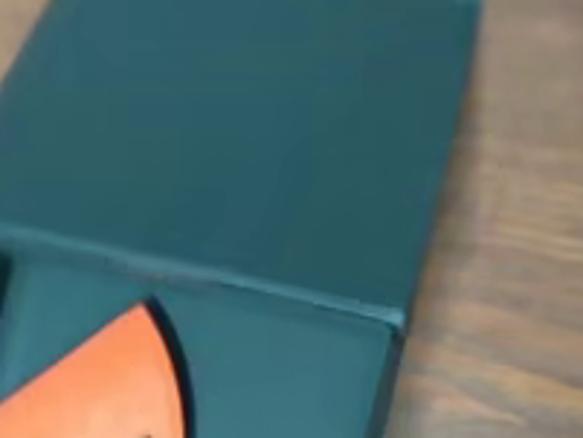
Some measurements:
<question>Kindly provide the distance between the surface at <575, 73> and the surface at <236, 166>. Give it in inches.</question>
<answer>6.6 inches</answer>
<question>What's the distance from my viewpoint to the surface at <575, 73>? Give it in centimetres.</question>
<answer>44.8 centimetres</answer>
